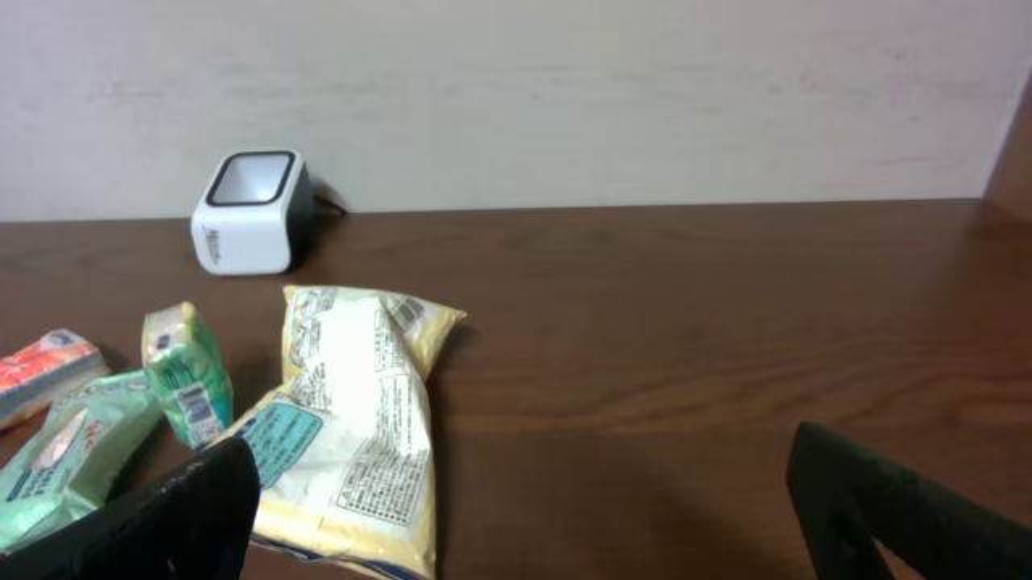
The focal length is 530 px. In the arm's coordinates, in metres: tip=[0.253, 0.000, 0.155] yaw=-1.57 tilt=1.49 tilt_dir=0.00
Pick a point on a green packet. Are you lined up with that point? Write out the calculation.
Green packet: at (58, 476)
Where the gripper would land, going straight down: below the image
Gap right in the image ≈ -0.235 m
Gap up in the image ≈ 0.116 m
Image right, in the arm's axes = (cos(yaw), sin(yaw)) = (cos(-1.57), sin(-1.57)) = (0.001, -1.000)
Image up, in the arm's axes = (-sin(yaw), cos(yaw)) = (1.000, 0.001)
Move = gap right * image right + gap up * image up = -0.235 * (0.001, -1.000) + 0.116 * (1.000, 0.001) = (0.116, 0.235) m
Target = tip + move = (0.253, 0.000) + (0.116, 0.235) = (0.369, 0.235) m
Distance to move = sqrt(0.116^2 + 0.235^2) = 0.262 m
Lined up (within 0.02 m)? 0.262 >= 0.02, so no
